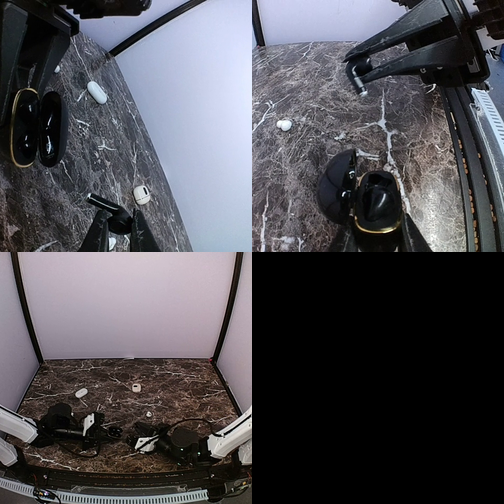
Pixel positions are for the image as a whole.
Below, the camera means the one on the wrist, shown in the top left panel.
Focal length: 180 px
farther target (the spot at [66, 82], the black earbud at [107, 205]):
The spot at [66, 82]
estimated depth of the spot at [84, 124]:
36cm
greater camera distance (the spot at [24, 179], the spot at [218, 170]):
The spot at [218, 170]
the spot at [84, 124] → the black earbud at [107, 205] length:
29cm
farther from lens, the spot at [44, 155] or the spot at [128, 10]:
The spot at [44, 155]
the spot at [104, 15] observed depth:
10cm
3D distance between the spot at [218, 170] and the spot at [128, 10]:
65cm
